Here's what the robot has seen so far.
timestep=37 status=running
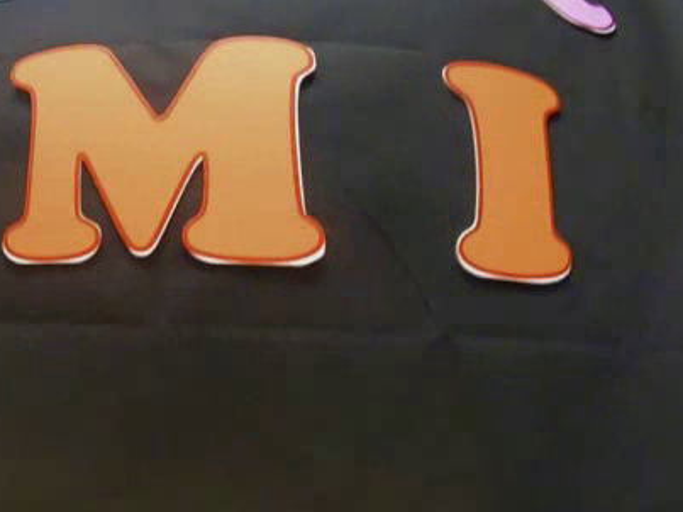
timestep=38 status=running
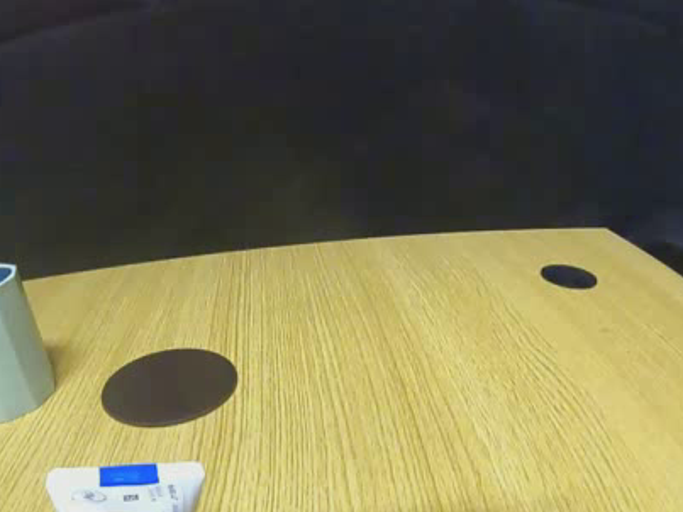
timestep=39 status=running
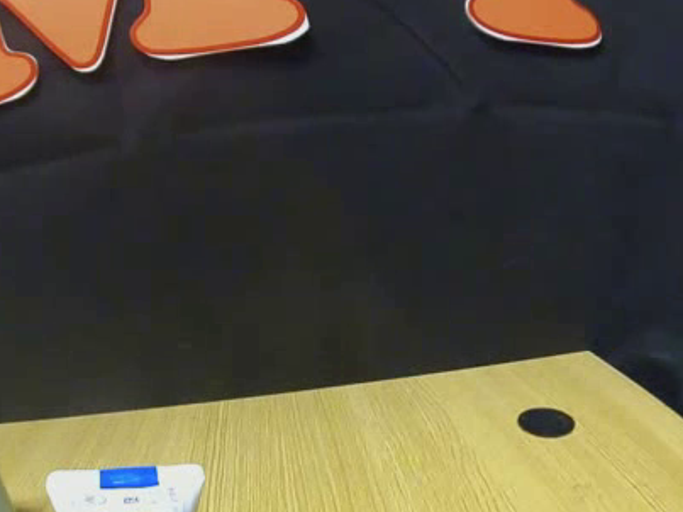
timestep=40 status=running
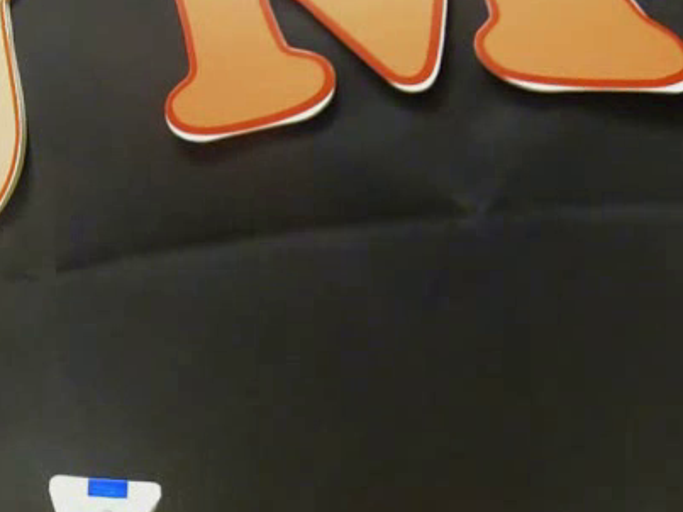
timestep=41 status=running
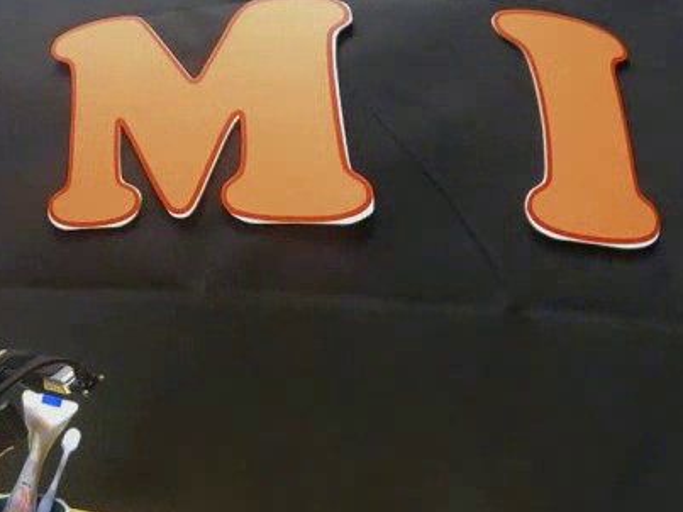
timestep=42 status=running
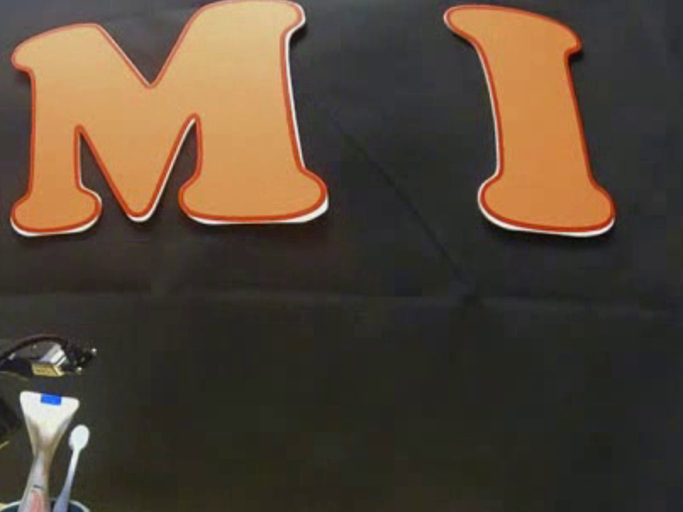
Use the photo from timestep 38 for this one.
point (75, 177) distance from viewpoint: 50.5 centimetres.
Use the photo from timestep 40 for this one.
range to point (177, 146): 35.8 centimetres.
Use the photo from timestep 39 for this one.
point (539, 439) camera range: 41.2 centimetres.
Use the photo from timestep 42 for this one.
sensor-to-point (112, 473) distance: 52.0 centimetres.
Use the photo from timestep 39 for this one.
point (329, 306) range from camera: 51.3 centimetres.
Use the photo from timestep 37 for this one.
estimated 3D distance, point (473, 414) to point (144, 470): 38.4 centimetres.
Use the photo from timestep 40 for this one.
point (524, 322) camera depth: 31.0 centimetres.
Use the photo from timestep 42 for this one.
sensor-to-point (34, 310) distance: 53.6 centimetres.
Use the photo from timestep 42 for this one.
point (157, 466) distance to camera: 52.0 centimetres.
